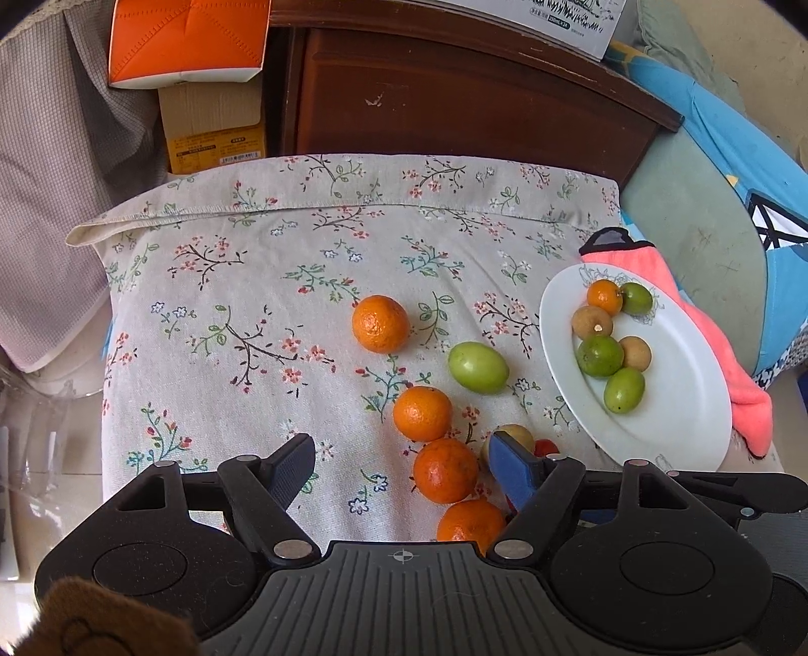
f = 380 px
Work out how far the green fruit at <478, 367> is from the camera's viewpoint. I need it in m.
0.205 metres
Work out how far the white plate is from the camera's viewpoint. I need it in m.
0.228 metres
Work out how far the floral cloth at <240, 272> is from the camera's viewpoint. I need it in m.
0.234 metres
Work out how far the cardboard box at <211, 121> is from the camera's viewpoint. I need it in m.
0.332 metres
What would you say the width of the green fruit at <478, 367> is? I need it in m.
0.036 metres
